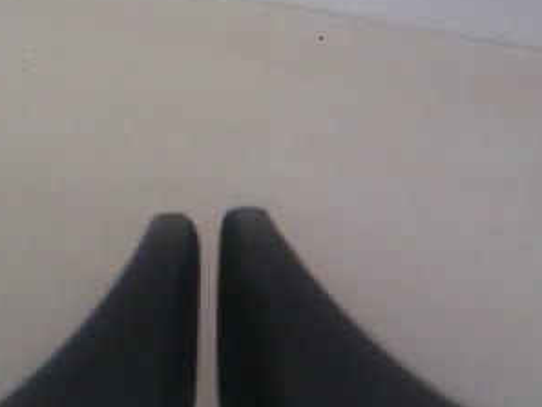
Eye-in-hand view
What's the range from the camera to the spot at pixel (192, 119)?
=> 53.0 centimetres
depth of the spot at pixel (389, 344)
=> 40.4 centimetres
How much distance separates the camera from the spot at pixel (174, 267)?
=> 9.9 centimetres
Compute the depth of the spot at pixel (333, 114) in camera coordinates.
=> 55.8 centimetres
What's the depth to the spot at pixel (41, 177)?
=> 46.4 centimetres
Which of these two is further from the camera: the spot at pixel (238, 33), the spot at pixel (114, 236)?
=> the spot at pixel (238, 33)
